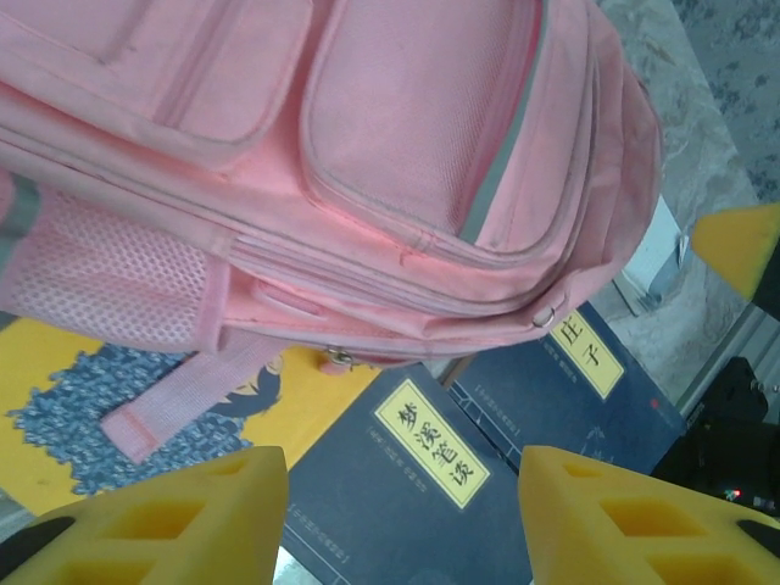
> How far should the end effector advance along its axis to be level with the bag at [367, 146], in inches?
6.2
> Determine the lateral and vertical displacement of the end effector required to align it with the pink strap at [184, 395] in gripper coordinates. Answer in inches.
left: 4.2 / down: 2.9
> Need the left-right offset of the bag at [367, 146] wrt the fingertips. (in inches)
left: 0.6
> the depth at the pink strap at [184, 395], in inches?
9.2
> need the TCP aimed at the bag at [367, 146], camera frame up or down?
up
